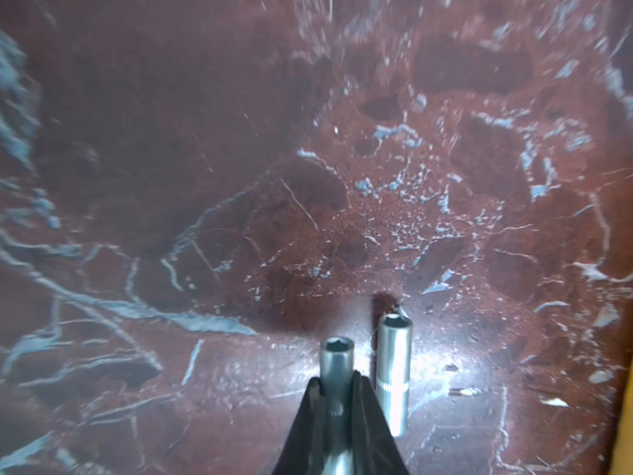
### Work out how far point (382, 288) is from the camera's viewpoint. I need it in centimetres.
Roughly 12.0 cm

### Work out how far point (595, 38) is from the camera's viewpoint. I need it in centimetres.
Roughly 10.6 cm

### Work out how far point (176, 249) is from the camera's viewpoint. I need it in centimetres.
Roughly 11.6 cm

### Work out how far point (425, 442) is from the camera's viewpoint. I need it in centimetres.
Roughly 13.2 cm

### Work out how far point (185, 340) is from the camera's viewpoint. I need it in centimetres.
Roughly 12.2 cm

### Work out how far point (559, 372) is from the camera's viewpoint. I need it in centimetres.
Roughly 12.9 cm

